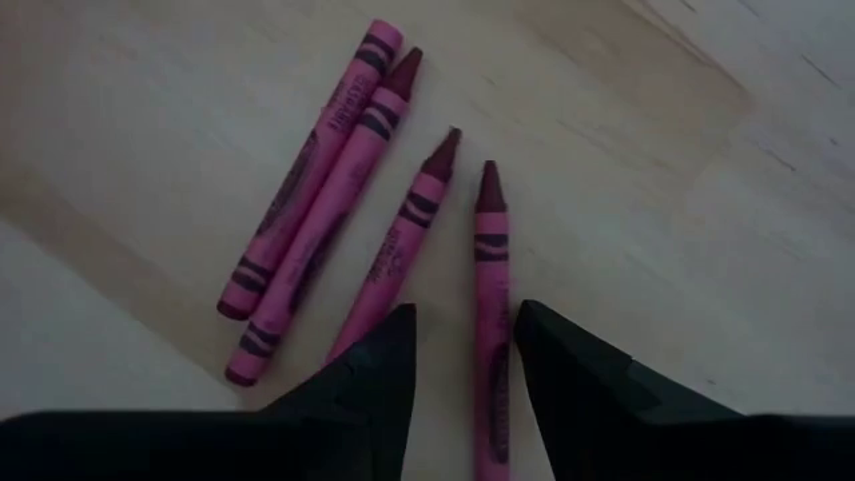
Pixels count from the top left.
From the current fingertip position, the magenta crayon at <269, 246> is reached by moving 49 mm to the left, 19 mm up and 0 mm back.
